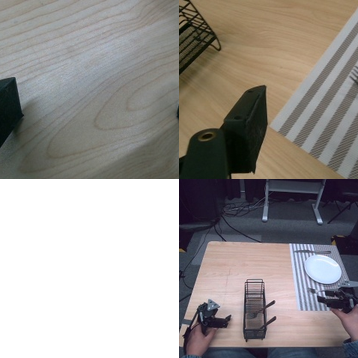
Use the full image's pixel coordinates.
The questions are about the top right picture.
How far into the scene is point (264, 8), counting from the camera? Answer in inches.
14.1 inches
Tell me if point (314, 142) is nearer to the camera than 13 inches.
Yes
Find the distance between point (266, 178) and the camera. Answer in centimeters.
20.3 centimeters
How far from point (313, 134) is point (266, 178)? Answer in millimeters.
69 millimeters
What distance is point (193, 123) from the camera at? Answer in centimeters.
27.4 centimeters
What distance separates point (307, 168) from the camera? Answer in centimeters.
19.3 centimeters
